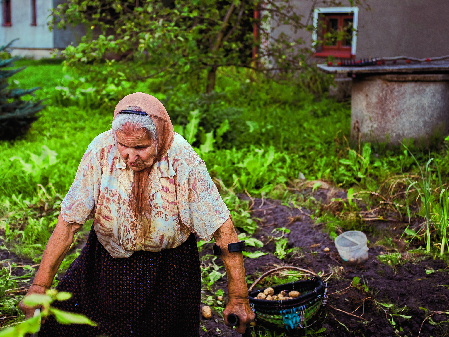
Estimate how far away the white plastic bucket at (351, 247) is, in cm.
355.7
